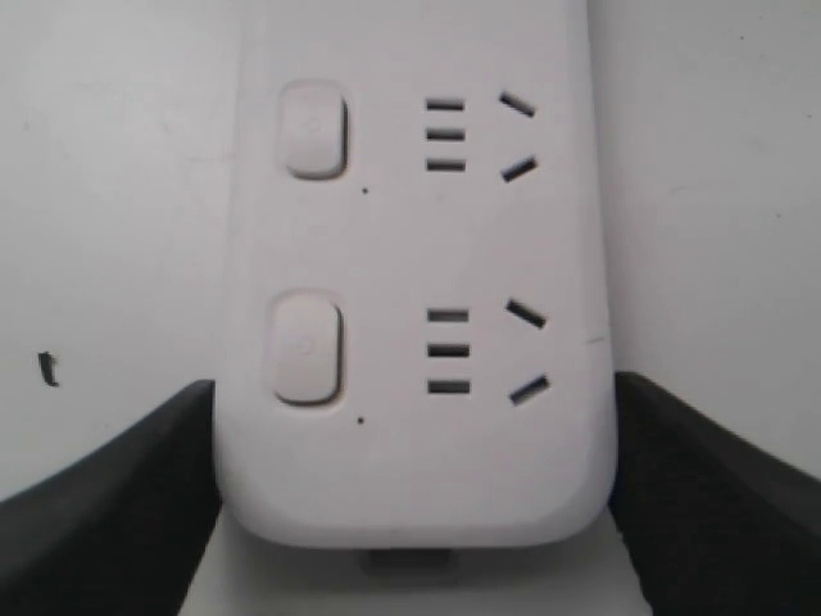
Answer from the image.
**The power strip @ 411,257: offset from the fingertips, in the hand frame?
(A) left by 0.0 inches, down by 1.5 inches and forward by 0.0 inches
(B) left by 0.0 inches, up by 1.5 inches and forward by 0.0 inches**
(B) left by 0.0 inches, up by 1.5 inches and forward by 0.0 inches

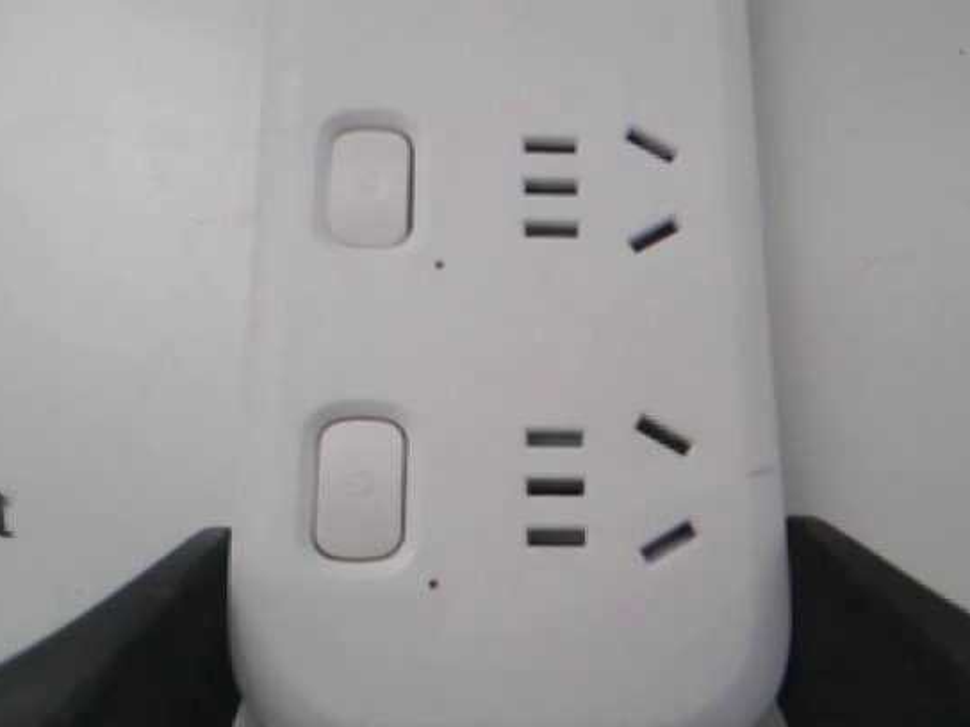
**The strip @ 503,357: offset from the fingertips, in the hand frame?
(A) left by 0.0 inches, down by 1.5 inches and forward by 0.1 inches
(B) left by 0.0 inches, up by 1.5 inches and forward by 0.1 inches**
(B) left by 0.0 inches, up by 1.5 inches and forward by 0.1 inches

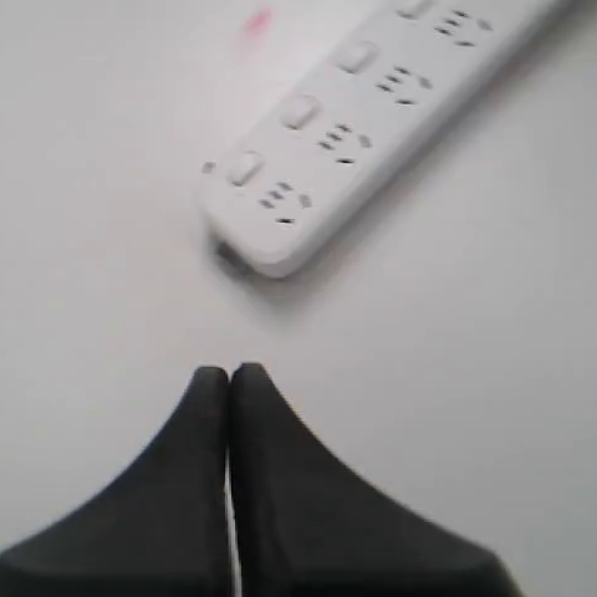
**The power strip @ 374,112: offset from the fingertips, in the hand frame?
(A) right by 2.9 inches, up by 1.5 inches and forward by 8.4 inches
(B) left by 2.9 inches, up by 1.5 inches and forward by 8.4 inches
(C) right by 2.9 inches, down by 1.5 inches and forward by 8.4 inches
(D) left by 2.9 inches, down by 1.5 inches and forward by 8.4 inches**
(A) right by 2.9 inches, up by 1.5 inches and forward by 8.4 inches

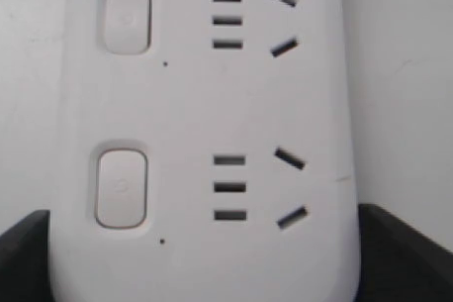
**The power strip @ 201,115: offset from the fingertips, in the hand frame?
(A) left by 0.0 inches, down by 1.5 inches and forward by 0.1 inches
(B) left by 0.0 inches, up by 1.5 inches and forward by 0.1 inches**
(B) left by 0.0 inches, up by 1.5 inches and forward by 0.1 inches

